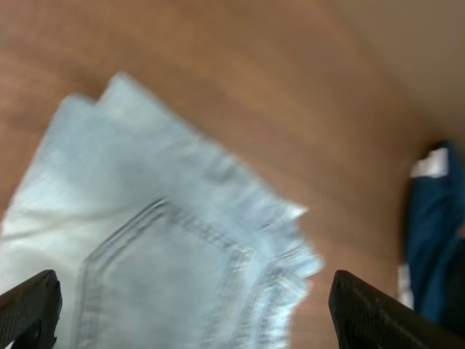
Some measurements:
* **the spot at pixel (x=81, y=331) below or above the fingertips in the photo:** below
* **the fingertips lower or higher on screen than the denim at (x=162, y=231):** lower
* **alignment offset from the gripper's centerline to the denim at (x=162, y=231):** left by 2.5 centimetres, down by 6.4 centimetres
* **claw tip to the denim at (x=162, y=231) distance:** 13.4 centimetres
